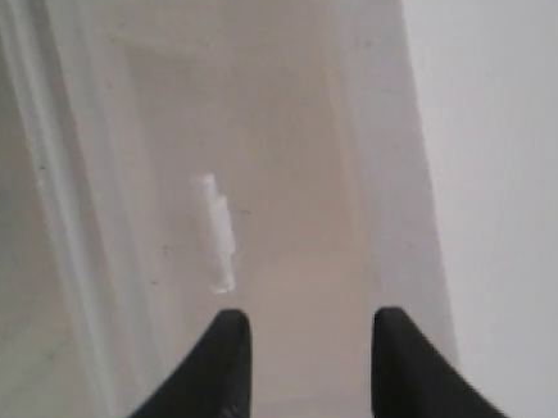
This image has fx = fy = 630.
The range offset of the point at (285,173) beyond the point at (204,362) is 7 cm.
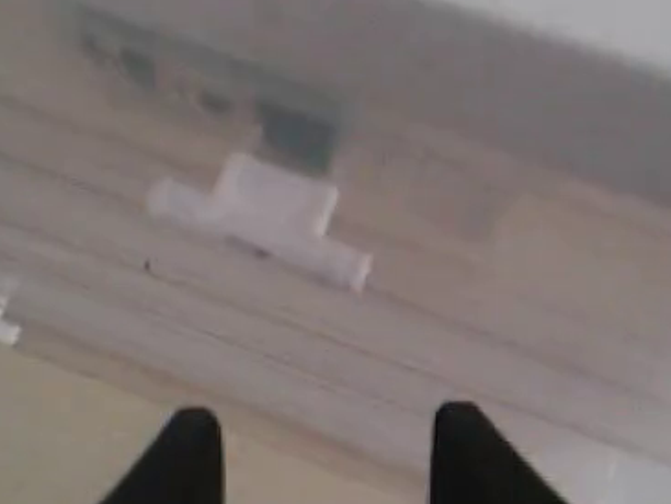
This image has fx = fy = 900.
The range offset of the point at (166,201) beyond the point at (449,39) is 5 cm.
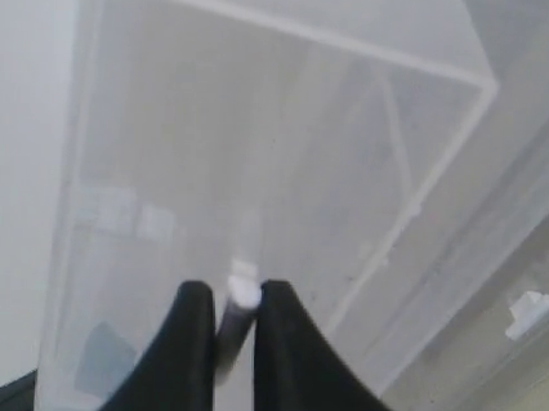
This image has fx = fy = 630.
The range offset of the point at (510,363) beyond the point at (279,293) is 22 cm.
